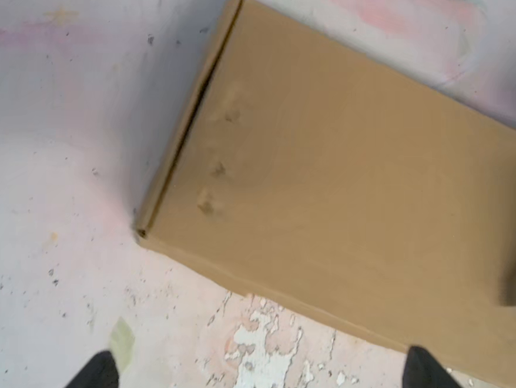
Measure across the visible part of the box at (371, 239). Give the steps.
True size ≈ 17.5 cm
Edge pixels: (335, 328), (434, 90)
Apparent size = √((434 − 335)² + (328 − 90)²) = 258 px
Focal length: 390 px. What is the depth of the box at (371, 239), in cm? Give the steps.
Distance from the camera = focal length × true size / apparent size = 390 × 17.5 / 258 = 26.5 cm
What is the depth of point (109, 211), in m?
0.270
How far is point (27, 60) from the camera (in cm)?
28.1
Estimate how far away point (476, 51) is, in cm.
37.4
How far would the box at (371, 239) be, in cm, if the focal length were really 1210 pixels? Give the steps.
Distance from the camera = focal length × true size / apparent size = 1210 × 17.5 / 258 = 82.1 cm
